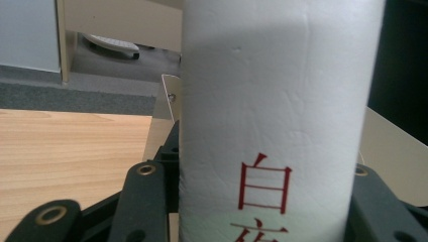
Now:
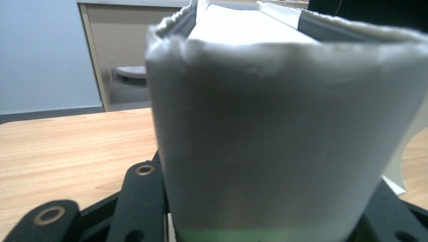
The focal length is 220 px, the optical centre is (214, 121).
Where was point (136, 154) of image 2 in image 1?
[111, 179]
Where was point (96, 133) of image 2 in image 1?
[62, 142]
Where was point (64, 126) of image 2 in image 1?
[20, 125]
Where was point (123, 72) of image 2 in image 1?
[92, 38]
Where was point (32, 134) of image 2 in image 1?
out of view
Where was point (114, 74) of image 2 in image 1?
[80, 37]
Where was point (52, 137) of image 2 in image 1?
[3, 140]
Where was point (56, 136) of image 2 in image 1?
[7, 139]
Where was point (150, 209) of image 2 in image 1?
on the gripper
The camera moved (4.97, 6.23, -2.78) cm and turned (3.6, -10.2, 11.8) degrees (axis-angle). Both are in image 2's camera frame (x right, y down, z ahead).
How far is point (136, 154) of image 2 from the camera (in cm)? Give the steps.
Match in image 1: (111, 179)
Lens distortion: small
Without the rotation = (111, 179) rotated by (-3.6, 10.2, -11.8) degrees = (168, 205)
Parallax in y = 205 - 154 = 51 px
Pixels from centre = 205 - 121 = 84 px
Depth = (focal length · move down - pixels from centre · move ahead) / parallax = (220 · 6.23 - 84 · (-2.78)) / 51 = (1370.6 - (-233.52)) / 51 = 1604.12 / 51 = 31.5 cm
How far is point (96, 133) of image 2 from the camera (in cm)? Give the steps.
Match in image 1: (62, 142)
Lens distortion: small
Without the rotation = (62, 142) rotated by (-3.6, 10.2, -11.8) degrees = (120, 178)
Parallax in y = 178 - 133 = 45 px
Pixels from centre = 178 - 121 = 57 px
Depth = (focal length · move down - pixels from centre · move ahead) / parallax = (220 · 6.23 - 57 · (-2.78)) / 45 = (1370.6 - (-158.46)) / 45 = 1529.06 / 45 = 34.0 cm
